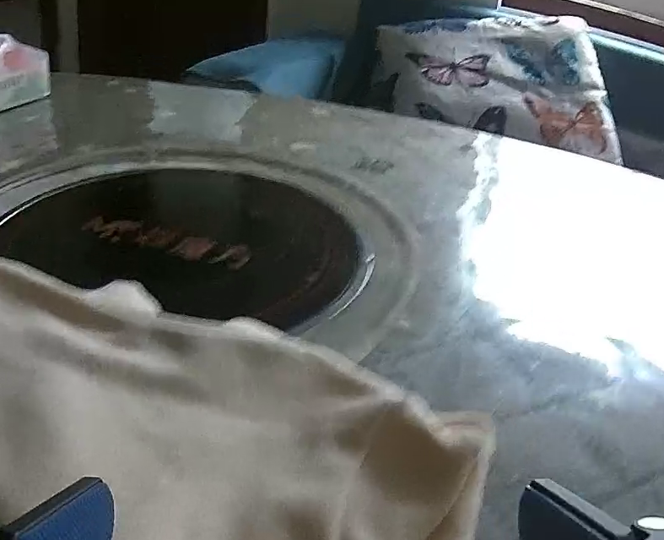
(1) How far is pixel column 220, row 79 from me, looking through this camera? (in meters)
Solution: 1.320m
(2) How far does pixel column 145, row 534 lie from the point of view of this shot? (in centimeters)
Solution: 15.1cm
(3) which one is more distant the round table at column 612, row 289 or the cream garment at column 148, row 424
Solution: The round table
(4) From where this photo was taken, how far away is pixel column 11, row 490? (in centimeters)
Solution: 15.3cm
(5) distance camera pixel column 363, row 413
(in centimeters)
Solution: 19.9cm
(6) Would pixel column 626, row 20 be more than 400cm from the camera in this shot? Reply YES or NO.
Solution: NO
